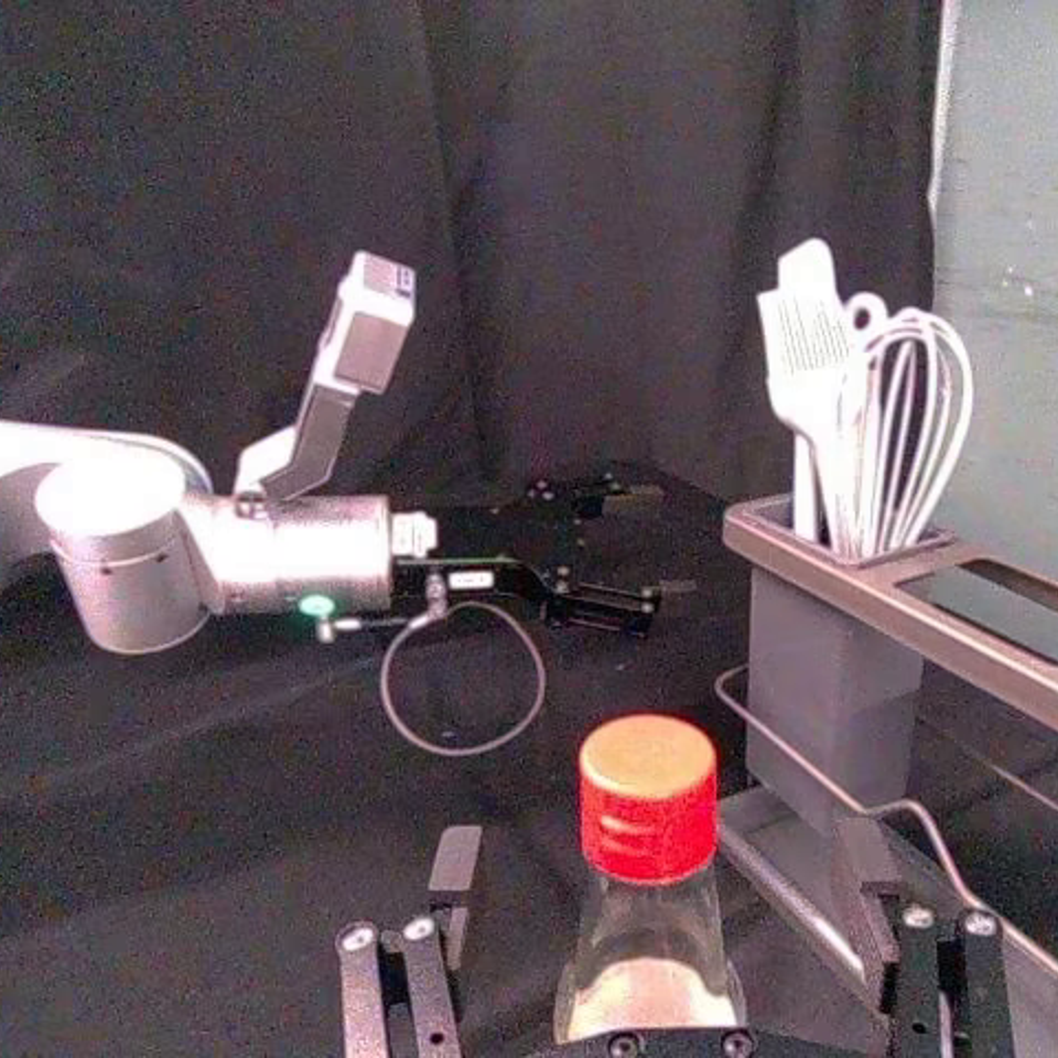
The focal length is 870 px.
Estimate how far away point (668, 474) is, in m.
0.931
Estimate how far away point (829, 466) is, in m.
0.319
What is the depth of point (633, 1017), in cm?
18.3
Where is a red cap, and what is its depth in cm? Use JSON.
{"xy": [649, 765], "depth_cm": 18.1}
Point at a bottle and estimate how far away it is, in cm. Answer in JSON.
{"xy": [649, 968], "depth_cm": 18.3}
